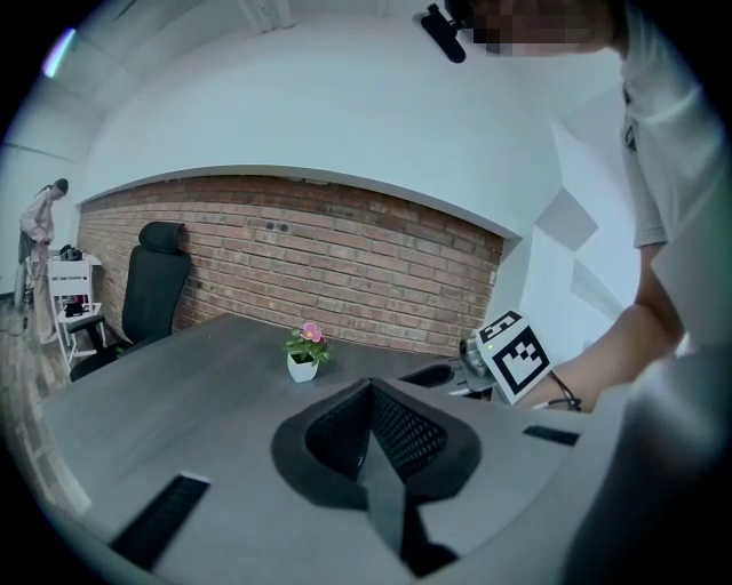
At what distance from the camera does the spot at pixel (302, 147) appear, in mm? 532 millimeters
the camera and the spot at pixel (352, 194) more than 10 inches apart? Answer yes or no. yes
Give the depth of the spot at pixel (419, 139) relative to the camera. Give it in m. 0.544 meters
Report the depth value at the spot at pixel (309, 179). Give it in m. 0.663 meters
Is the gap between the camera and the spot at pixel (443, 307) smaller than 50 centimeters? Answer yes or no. no
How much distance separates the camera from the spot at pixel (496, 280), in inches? 30.4 inches
